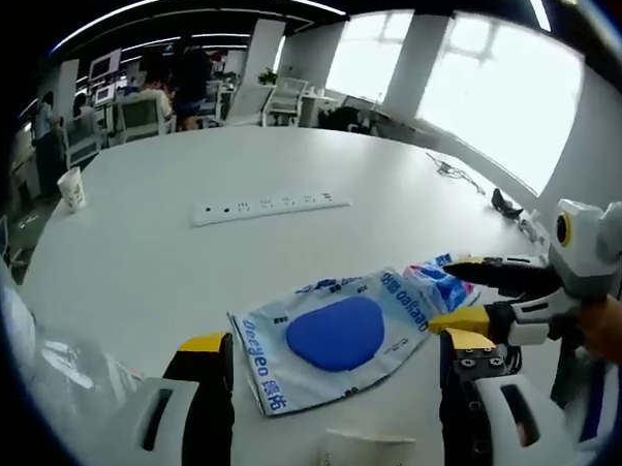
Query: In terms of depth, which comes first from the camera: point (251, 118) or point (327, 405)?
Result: point (327, 405)
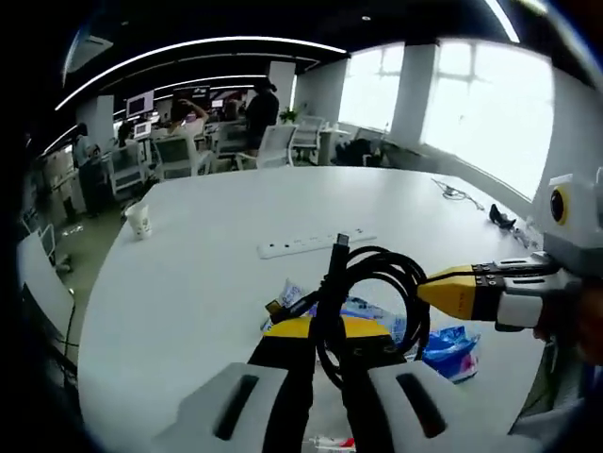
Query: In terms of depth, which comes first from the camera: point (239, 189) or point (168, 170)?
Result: point (239, 189)
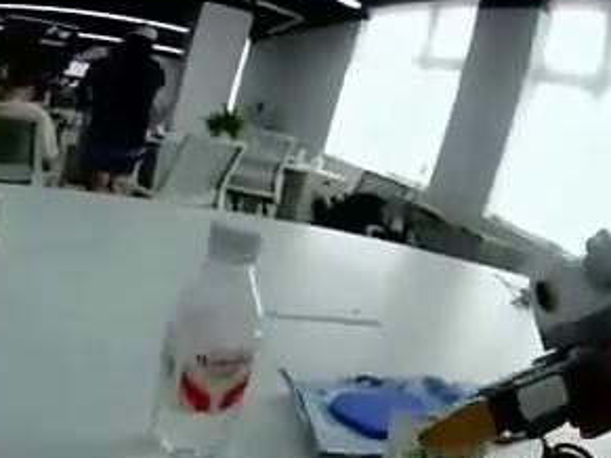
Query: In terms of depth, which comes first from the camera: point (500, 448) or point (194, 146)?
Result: point (500, 448)
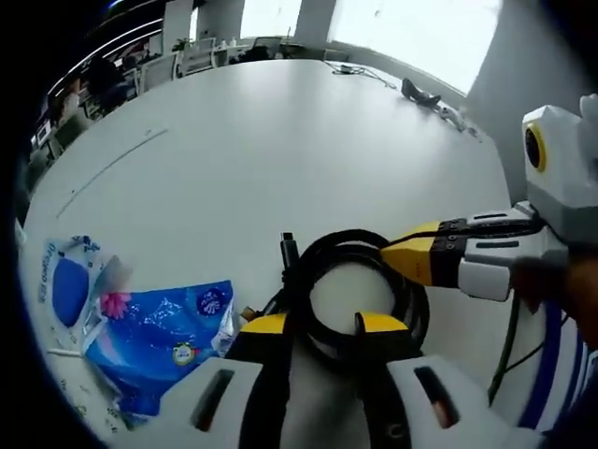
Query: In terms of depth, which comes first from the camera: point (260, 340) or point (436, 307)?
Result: point (260, 340)
